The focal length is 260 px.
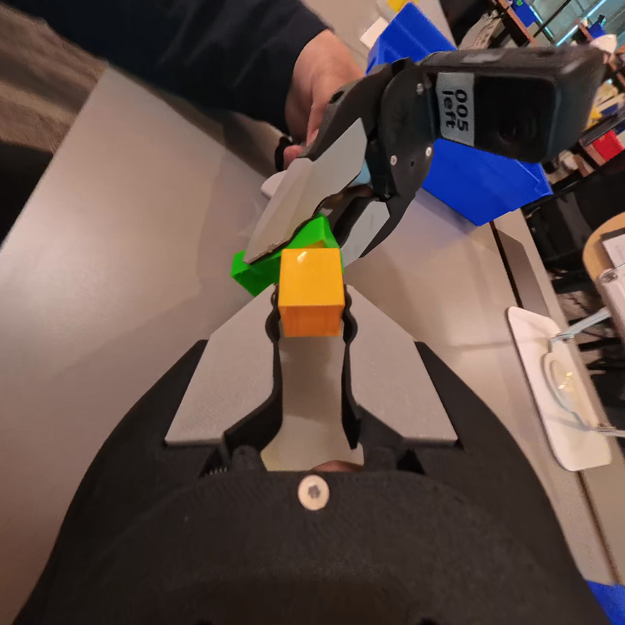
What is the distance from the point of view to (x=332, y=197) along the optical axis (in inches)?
6.13

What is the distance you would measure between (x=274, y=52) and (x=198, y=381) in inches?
9.74

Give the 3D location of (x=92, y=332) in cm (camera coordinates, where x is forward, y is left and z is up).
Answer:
(15.3, 12.8, -1.1)

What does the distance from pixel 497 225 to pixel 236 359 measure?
613 mm

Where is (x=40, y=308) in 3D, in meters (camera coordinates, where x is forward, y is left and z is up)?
(0.145, 0.151, 0.002)

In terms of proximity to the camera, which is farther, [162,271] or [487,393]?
[487,393]

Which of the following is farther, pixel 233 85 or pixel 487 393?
pixel 487 393

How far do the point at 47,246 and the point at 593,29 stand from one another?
6.09 m

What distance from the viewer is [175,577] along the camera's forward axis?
4.0 centimetres

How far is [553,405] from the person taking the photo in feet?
1.20

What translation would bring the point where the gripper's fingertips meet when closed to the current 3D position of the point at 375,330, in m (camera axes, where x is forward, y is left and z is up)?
(-0.054, -0.024, -0.021)

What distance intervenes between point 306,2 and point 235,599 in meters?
0.71

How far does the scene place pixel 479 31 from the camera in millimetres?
3145

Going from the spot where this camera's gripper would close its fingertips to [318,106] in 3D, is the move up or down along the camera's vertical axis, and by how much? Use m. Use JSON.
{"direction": "up", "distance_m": 0.115}

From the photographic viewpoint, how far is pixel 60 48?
101.7 cm

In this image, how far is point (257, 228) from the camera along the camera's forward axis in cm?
14.8

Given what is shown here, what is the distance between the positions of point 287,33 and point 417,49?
0.36m

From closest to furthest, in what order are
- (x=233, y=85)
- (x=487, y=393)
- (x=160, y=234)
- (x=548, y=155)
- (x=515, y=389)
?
(x=548, y=155) < (x=160, y=234) < (x=233, y=85) < (x=487, y=393) < (x=515, y=389)

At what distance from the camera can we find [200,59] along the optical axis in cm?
20.5

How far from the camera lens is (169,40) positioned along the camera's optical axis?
0.20 meters

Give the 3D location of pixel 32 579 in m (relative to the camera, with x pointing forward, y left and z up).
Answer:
(0.112, 0.120, -0.115)

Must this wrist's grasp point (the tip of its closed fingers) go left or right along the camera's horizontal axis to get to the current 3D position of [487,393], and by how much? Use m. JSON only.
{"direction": "right", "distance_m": 0.208}

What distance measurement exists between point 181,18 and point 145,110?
0.07 meters

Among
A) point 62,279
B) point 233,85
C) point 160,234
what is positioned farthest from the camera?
point 233,85

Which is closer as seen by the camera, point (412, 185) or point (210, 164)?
point (412, 185)

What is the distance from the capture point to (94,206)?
0.18 metres

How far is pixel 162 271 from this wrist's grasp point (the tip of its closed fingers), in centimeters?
11.0
